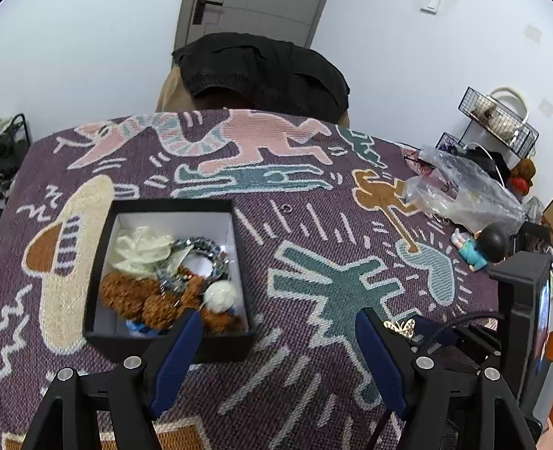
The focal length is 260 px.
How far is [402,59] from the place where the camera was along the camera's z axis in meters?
0.888

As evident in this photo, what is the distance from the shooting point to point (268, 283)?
22.9 centimetres

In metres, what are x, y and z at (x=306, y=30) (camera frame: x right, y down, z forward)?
(0.201, -1.326, 1.359)

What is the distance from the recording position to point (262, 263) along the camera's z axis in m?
0.244

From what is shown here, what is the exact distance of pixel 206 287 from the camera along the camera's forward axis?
140mm

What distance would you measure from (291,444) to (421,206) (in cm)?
39.7

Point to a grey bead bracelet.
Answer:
(209, 251)

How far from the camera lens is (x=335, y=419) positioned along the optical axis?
150 millimetres

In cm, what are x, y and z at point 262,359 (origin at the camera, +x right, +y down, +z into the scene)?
(-1.1, 10.3, 17.6)

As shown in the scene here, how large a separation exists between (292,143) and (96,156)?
0.328m

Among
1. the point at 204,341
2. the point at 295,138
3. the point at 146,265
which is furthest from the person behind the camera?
the point at 295,138

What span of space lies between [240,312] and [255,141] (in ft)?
1.078

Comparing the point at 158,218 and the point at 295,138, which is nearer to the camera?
the point at 158,218

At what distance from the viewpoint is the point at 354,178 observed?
41.0 centimetres

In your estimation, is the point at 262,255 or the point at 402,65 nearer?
the point at 262,255

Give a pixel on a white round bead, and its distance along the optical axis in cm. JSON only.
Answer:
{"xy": [220, 294], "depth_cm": 12.7}

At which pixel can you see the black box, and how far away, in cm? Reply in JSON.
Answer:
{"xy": [130, 347], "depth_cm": 11.8}

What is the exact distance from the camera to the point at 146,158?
321mm

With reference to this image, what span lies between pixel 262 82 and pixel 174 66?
0.227 m

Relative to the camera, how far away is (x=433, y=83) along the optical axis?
786 mm
